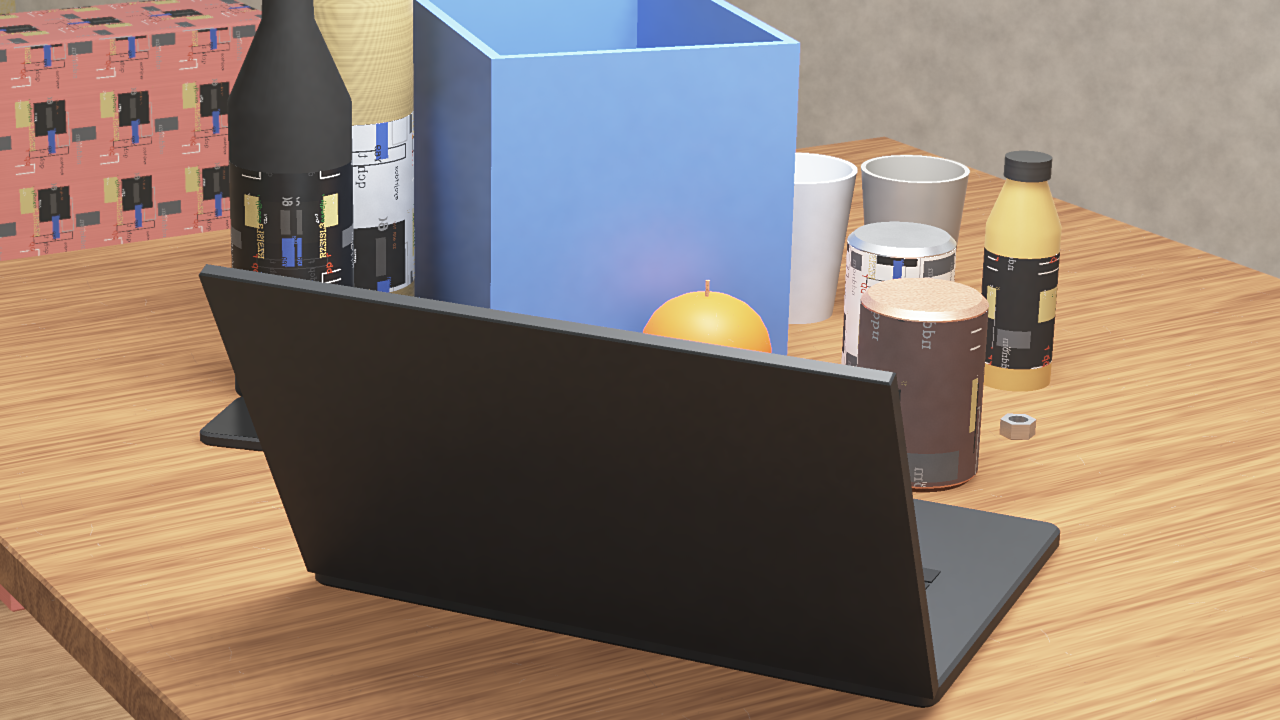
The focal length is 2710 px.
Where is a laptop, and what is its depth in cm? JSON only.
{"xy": [617, 486], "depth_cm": 127.6}
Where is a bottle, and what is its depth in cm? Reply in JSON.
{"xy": [1021, 276], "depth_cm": 172.1}
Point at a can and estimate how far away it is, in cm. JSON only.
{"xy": [931, 371], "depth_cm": 154.6}
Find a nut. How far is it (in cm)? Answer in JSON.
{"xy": [1017, 426], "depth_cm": 165.8}
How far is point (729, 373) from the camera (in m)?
1.19
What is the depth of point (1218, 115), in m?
4.86
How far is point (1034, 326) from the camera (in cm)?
173.3
